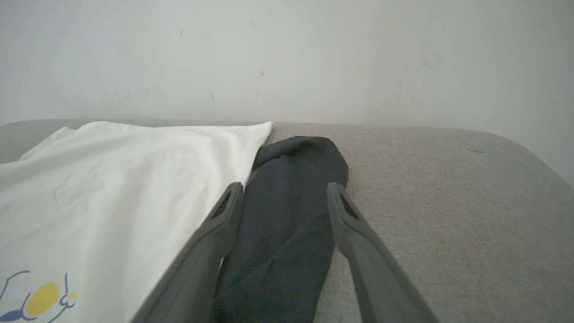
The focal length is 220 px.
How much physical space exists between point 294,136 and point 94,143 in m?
0.278

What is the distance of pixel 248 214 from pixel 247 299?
6.8 centimetres

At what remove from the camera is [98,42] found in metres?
0.465

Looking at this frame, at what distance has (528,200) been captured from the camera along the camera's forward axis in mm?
219

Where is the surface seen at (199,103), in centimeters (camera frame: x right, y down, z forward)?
(-20.1, -13.4, 52.3)

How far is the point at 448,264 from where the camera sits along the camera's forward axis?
0.167 meters

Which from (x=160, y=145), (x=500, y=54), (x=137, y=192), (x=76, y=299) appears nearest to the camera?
(x=76, y=299)

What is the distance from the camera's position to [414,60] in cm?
39.2

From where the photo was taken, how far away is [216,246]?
0.079 meters

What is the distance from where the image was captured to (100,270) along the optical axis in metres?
0.163

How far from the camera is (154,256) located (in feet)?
0.567

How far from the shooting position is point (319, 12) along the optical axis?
36.8 centimetres

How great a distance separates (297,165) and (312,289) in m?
0.126

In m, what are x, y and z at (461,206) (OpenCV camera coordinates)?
(0.173, 0.045, 0.213)

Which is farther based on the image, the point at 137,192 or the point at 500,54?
the point at 500,54

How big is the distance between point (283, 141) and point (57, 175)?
278 mm

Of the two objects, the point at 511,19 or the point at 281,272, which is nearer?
the point at 281,272

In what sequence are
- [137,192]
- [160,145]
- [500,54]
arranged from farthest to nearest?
[500,54]
[160,145]
[137,192]

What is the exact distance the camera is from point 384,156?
27.9 centimetres

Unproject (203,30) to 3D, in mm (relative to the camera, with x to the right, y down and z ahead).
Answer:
(-154, -246, 417)

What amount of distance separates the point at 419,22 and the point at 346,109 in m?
0.189
